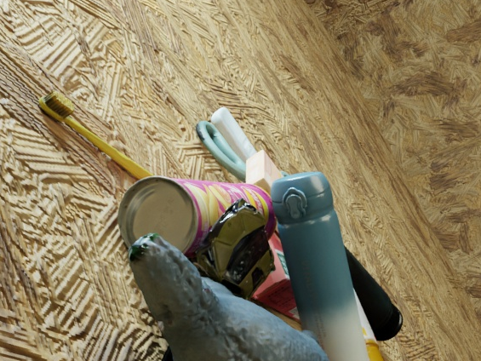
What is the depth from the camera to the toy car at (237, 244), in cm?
66.6
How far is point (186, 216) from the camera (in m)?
0.675
